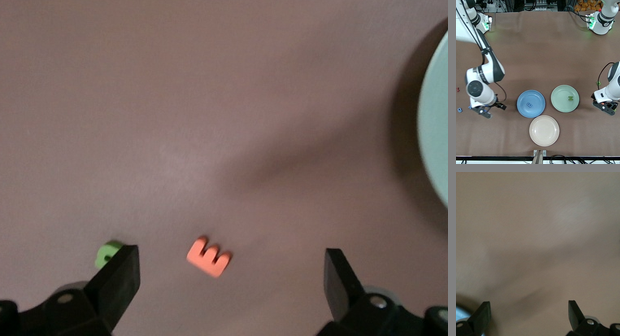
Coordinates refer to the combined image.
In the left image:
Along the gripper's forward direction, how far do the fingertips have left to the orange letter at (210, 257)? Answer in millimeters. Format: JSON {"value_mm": 86}
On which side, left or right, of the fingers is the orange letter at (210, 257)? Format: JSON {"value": "left"}
